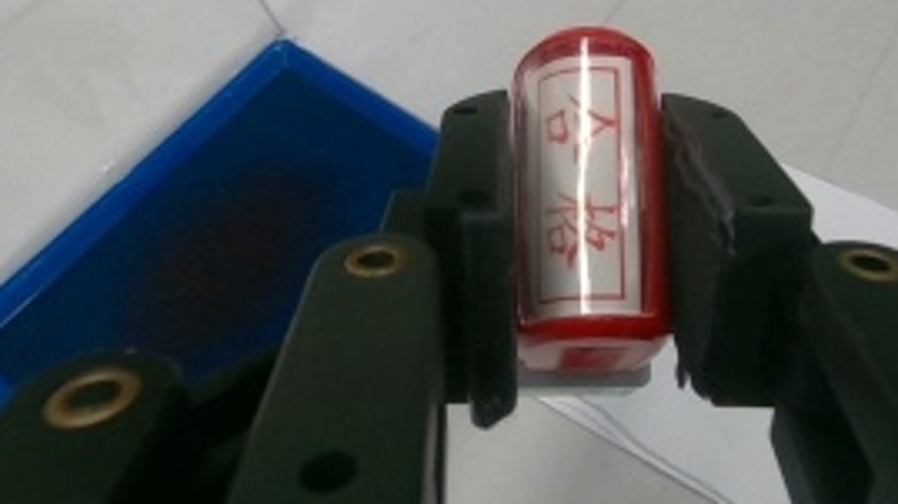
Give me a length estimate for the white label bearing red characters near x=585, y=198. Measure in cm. Approximately 3.7 cm
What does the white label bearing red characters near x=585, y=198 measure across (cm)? Approximately 1.4 cm
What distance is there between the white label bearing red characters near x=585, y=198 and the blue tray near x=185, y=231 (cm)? Approximately 14.9 cm
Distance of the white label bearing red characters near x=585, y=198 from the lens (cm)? Approximately 10.0 cm
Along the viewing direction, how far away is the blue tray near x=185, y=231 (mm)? Approximately 205 mm
